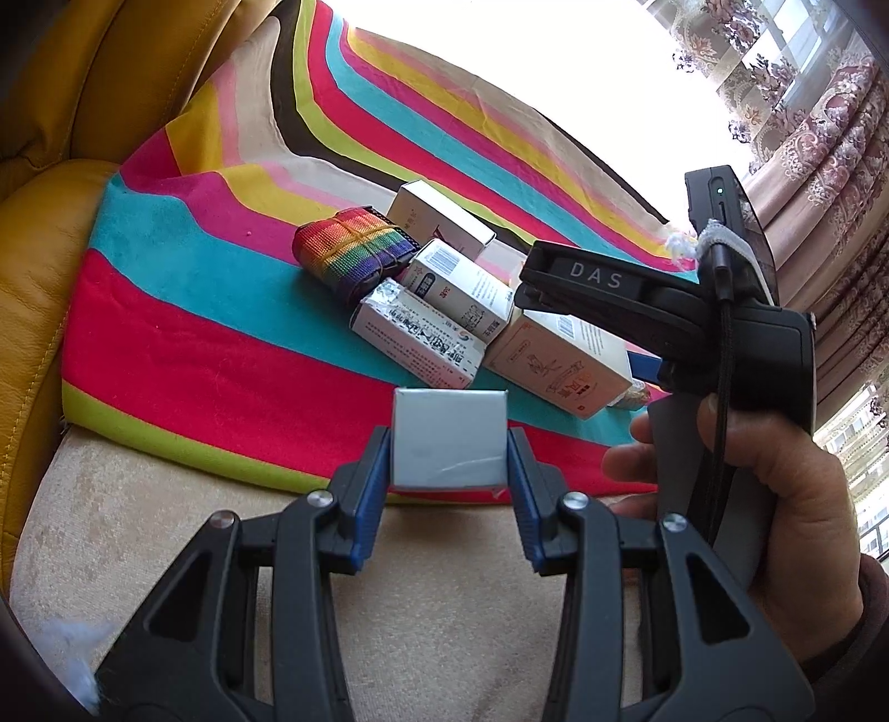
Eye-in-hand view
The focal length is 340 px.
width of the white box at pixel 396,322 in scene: 0.038 m.
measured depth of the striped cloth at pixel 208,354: 0.133 m.
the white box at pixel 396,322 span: 0.071 m.
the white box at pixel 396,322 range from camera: 0.176 m.
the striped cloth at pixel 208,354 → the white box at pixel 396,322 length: 0.098 m.
